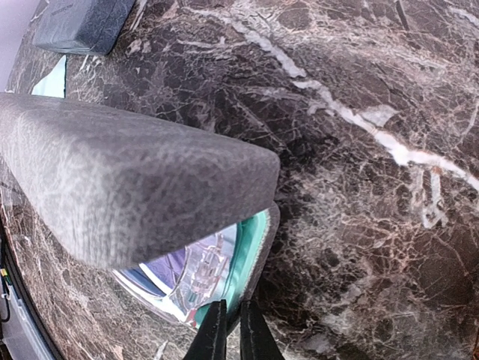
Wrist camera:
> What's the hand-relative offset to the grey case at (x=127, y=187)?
0.014 meters left, 0.073 meters up, 0.034 meters back.
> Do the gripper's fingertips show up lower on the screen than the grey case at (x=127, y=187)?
Yes.
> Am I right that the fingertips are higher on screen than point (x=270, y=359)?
Yes.
